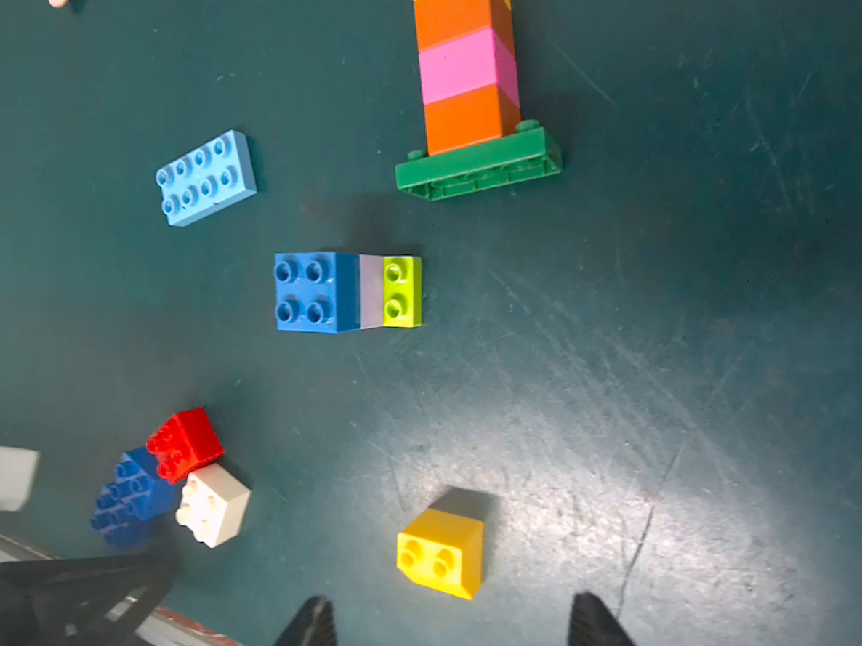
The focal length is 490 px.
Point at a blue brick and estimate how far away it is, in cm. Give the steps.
Position in the image: (207, 181)
Edge pixels: (193, 150), (219, 208)
Size in pixels = √((219 - 193)² + (208 - 150)²) = 64 px
Real size ≈ 3.4 cm
Depth = focal length · real size / size in pixels = 490 · 3.4 / 64 = 26.0 cm
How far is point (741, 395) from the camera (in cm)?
18.9
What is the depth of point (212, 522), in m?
0.291
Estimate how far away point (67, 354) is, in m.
0.370
